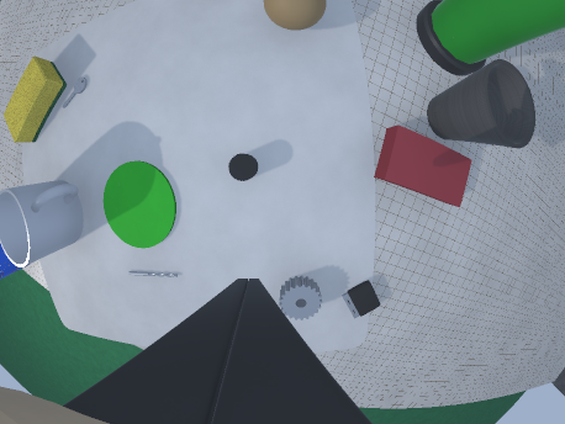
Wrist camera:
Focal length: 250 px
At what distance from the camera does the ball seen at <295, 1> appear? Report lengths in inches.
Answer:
About 5.7 in.
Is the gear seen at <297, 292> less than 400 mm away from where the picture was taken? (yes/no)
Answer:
Yes.
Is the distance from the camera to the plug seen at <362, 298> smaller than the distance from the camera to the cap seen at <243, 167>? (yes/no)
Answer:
No.
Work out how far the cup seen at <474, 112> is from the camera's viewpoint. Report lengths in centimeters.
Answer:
About 13.4 cm.
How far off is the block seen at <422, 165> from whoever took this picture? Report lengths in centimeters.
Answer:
About 19.3 cm.
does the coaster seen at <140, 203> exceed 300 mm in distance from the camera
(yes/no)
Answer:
No.
